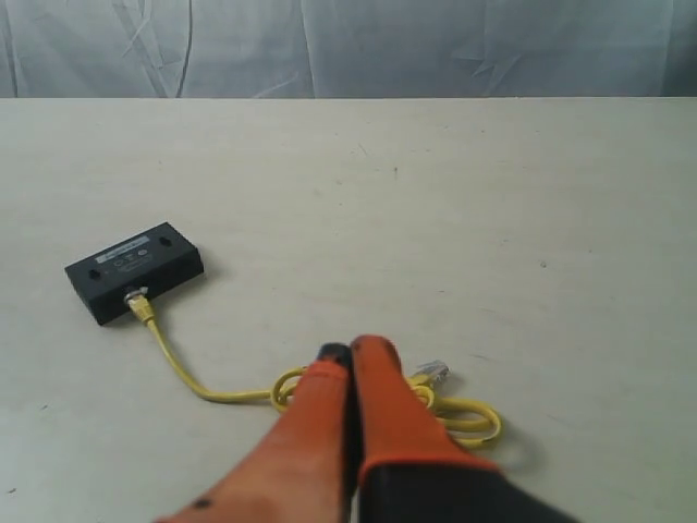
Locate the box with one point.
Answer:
(135, 271)
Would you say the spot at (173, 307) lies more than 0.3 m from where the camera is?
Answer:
Yes
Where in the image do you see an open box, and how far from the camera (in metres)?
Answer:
Open box not visible
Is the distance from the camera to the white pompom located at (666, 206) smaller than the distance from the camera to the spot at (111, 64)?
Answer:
Not in this picture
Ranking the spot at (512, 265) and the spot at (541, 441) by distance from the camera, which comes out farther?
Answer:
spot at (512, 265)
